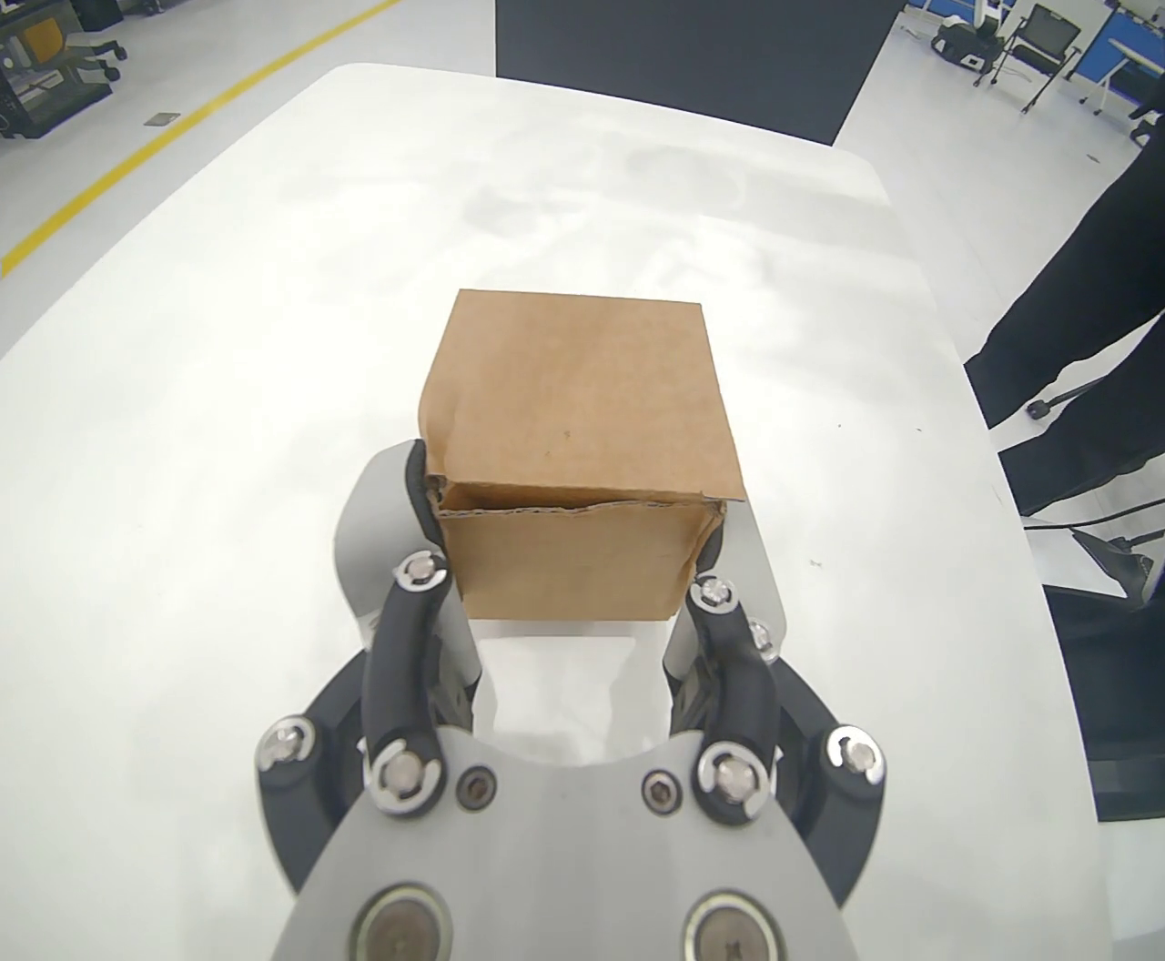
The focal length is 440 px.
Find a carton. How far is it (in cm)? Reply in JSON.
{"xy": [584, 469], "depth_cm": 10.3}
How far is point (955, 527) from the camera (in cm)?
22.3
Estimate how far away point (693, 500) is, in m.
0.101
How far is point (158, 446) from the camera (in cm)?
20.8
